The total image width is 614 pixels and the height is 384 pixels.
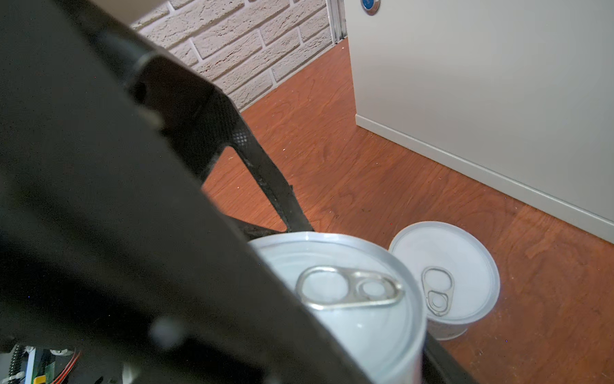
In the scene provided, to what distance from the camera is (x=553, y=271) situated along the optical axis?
21.2 cm

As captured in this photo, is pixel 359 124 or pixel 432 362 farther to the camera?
pixel 359 124

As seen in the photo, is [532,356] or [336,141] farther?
[336,141]

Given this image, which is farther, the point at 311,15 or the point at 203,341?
the point at 311,15

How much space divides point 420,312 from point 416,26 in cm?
25.9

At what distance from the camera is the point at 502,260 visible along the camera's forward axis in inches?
8.96

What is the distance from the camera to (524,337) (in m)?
0.191

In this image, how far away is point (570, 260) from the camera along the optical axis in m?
0.214

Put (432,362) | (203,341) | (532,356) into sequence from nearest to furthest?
(203,341) → (432,362) → (532,356)

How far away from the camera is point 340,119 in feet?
1.395

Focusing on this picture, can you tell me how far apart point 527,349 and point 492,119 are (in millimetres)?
186

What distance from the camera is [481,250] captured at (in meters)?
0.179

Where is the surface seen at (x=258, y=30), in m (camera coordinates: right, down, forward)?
(-0.121, -0.373, 0.564)

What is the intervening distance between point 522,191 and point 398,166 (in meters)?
0.130

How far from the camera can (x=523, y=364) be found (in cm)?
18.3

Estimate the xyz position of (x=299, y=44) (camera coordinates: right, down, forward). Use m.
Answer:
(-0.024, -0.391, 0.649)

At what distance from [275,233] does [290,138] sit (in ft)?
1.122

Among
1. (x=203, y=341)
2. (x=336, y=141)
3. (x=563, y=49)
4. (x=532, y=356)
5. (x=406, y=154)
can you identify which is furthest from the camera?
(x=336, y=141)

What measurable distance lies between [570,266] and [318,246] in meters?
0.260

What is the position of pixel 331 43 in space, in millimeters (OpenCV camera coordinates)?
(74, -433, 717)

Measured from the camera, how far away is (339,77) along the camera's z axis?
51.9cm

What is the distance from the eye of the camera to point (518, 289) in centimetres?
21.1

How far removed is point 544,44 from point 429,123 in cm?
12.1
